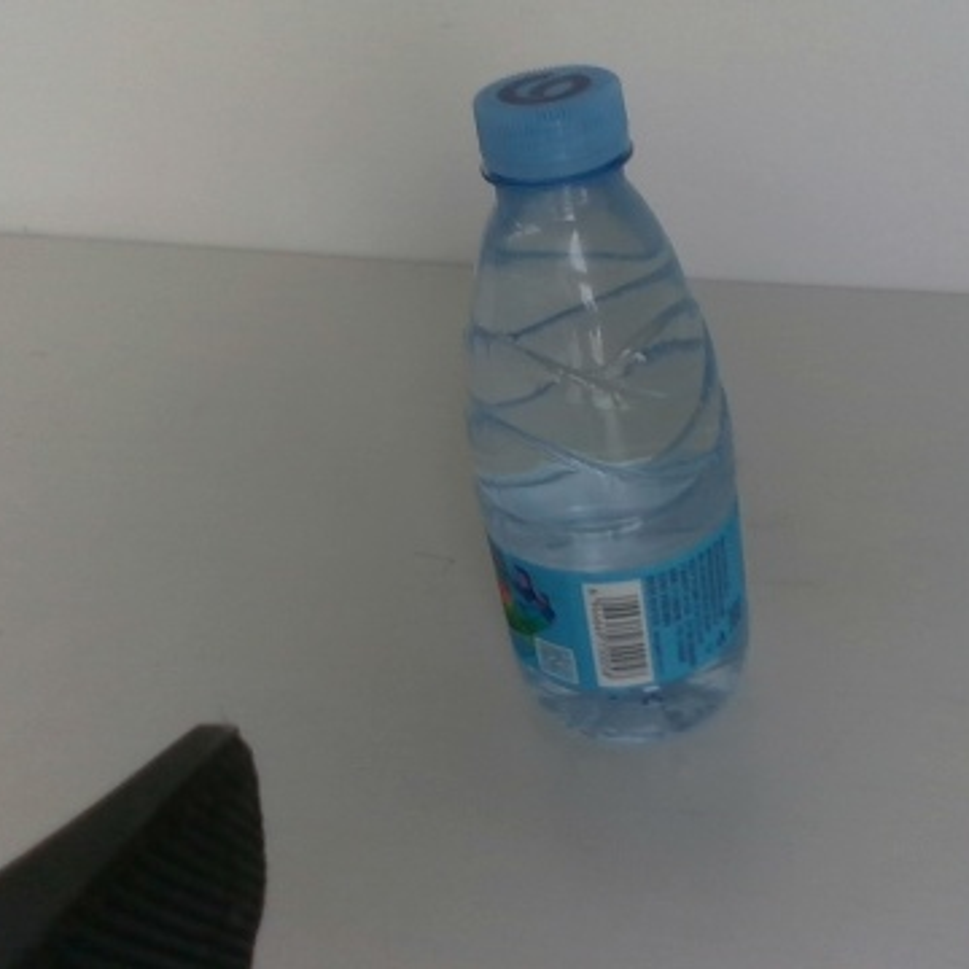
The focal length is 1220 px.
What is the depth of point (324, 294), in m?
0.583
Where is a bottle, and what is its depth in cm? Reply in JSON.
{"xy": [598, 402], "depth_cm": 26.3}
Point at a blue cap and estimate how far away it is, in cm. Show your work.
Pixel: (550, 111)
Edges: (481, 137), (624, 111)
Size in the image = sqrt((624 - 481)^2 + (137 - 111)^2) = 145 px
True size ≈ 2.9 cm
Distance = focal length * true size / size in the image = 1220 * 2.9 / 145 = 24.4 cm
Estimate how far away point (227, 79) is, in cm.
57.0
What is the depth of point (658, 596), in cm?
28.7
